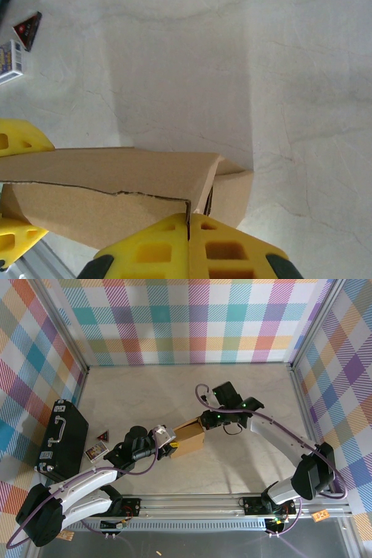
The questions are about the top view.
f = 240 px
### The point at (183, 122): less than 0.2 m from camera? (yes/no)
No.

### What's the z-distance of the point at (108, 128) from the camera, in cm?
It's 33.4 cm away.

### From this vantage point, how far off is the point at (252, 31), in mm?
Roughly 270 mm from the viewpoint.

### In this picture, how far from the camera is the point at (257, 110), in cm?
Roughly 26.0 cm.

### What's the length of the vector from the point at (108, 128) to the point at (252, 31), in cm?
Around 21.9 cm, point to point.

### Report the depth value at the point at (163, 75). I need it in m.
Its depth is about 0.308 m.

